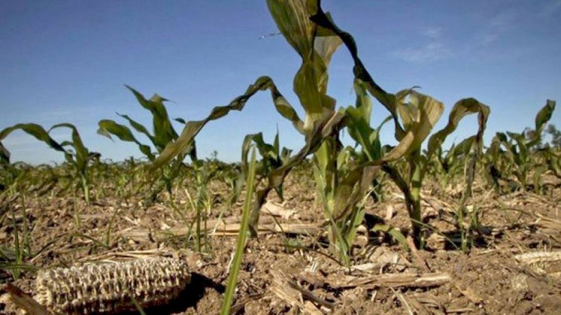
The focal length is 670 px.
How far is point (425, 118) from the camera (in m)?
0.84
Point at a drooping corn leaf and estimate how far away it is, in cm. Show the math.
Pixel: (224, 111)
Endpoints: (152, 164), (283, 96)
Span in pixels = sqrt((283 - 152)**2 + (164 - 96)**2) = 148 px
Actual span ~ 19.1 cm
Distance = focal length * actual span / span in pixels = 670 * 19.1 / 148 = 86.5 cm
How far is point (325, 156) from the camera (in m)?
0.91
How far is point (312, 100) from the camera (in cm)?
87.4
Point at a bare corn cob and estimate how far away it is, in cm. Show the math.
Pixel: (111, 286)
Endpoints: (34, 296), (189, 277)
Span in pixels = sqrt((189 - 34)**2 + (296 - 277)**2) = 156 px
Actual span ~ 16.6 cm
Distance = focal length * actual span / span in pixels = 670 * 16.6 / 156 = 71.3 cm
